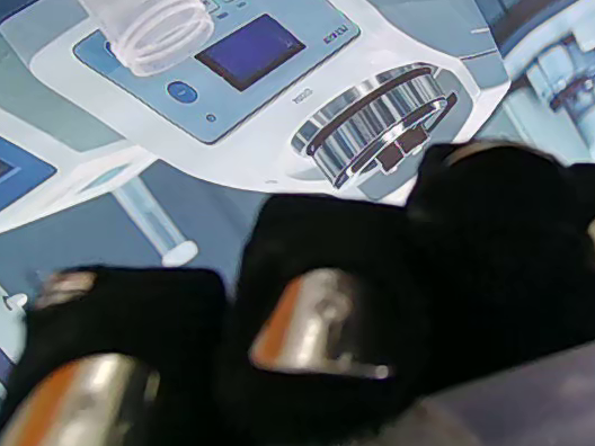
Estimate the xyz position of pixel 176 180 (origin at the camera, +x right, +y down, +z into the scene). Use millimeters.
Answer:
(-122, -46, 689)

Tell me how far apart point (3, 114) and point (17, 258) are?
132mm

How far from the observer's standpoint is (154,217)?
0.667 m

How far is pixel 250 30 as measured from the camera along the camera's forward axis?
2.571 feet

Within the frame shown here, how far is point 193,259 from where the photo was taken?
0.677 meters

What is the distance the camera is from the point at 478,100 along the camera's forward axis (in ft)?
3.399

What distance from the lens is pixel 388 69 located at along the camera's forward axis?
2.994 ft

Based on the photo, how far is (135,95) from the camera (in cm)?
68.7

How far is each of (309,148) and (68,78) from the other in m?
0.277

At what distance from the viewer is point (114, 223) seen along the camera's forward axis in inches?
25.47

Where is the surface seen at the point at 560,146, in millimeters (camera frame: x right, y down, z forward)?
(530, -153, 1164)

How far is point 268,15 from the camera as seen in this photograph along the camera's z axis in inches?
31.72

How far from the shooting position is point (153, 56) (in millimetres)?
207

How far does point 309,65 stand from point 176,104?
0.202m

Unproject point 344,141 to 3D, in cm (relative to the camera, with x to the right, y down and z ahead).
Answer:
(6.5, -11.0, 82.9)
